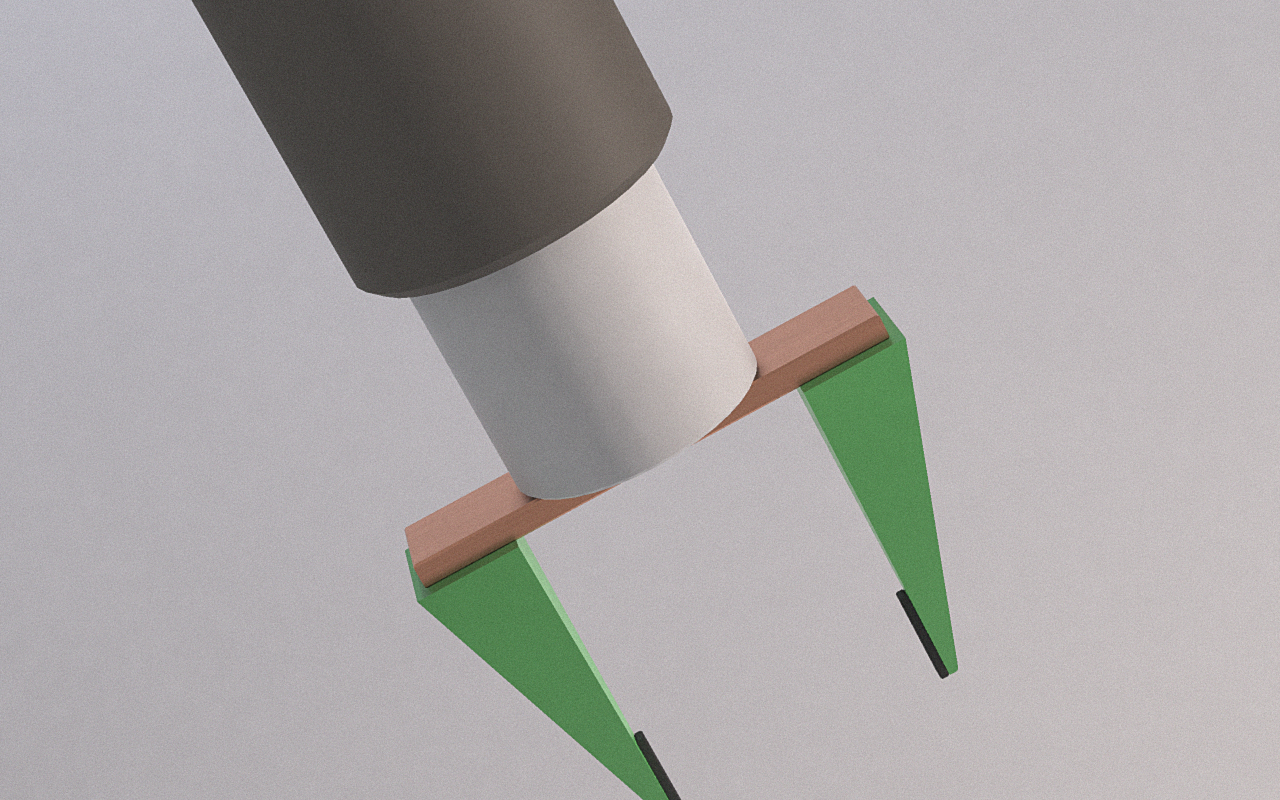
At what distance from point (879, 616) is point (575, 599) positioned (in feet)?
0.35

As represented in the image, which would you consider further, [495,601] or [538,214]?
[495,601]

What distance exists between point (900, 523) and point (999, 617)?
46.6 cm

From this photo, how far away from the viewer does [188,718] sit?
3.694 ft

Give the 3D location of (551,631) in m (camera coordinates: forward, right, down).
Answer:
(0.691, -0.019, 0.049)

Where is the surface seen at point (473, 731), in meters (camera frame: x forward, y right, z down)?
(1.123, -0.057, 0.113)

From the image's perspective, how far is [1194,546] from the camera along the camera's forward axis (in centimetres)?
117.7

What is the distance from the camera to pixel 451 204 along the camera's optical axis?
0.63 metres

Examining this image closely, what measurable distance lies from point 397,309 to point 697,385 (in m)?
0.59

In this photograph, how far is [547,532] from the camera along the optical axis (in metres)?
1.18

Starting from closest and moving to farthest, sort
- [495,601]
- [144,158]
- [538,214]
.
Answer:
[538,214], [495,601], [144,158]

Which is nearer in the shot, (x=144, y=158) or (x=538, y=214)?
(x=538, y=214)

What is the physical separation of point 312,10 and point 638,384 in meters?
0.10

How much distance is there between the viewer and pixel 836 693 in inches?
44.67

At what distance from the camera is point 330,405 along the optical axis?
121.6 centimetres

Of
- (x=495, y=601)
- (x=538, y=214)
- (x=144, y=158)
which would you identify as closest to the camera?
(x=538, y=214)

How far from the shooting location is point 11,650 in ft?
3.75

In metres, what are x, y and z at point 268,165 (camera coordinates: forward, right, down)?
(1.294, -0.146, -0.092)

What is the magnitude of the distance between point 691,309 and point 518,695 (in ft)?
1.59

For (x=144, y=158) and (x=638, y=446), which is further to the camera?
(x=144, y=158)

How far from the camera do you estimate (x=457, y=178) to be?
2.073ft

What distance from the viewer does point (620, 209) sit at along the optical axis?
2.144 ft

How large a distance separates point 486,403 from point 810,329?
72 millimetres
